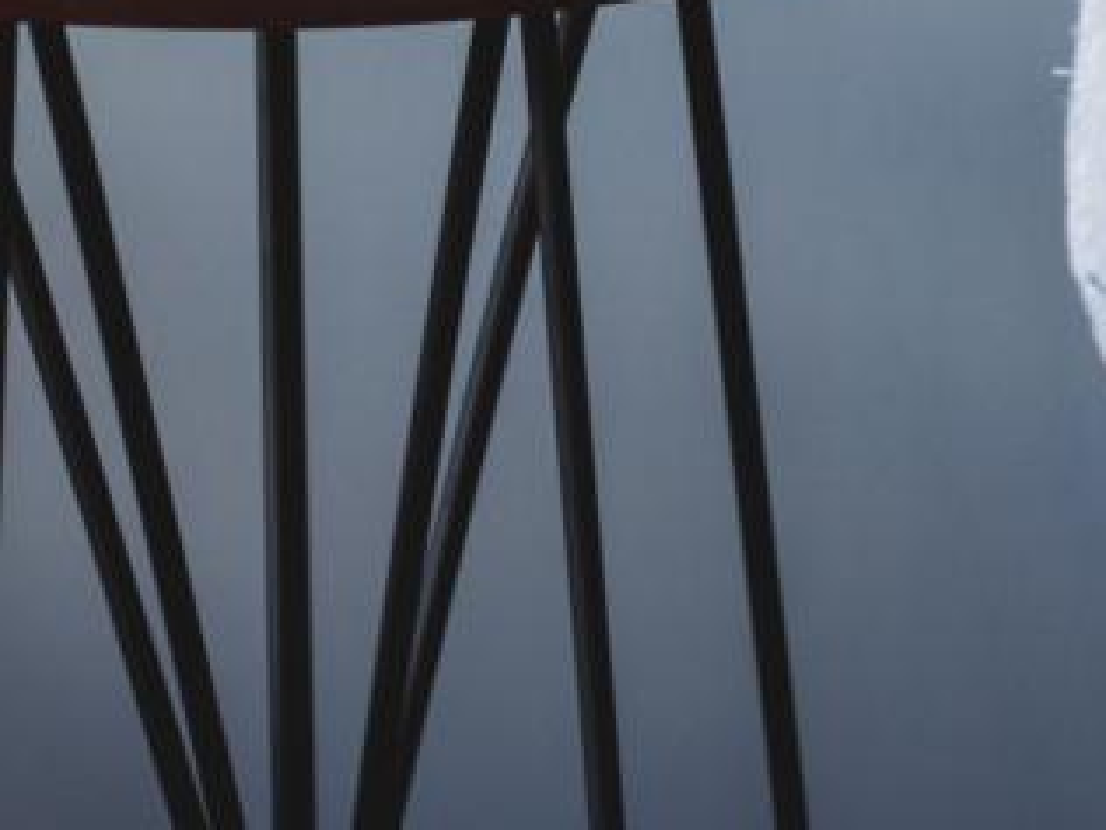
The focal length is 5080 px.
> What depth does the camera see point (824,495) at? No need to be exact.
2.2 m
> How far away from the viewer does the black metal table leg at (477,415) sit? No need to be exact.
1.9 m
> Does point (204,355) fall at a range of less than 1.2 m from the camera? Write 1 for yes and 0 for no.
0
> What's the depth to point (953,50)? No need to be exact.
2.2 m
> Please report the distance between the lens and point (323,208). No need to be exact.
2.2 m
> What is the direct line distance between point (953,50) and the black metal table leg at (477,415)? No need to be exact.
0.4 m
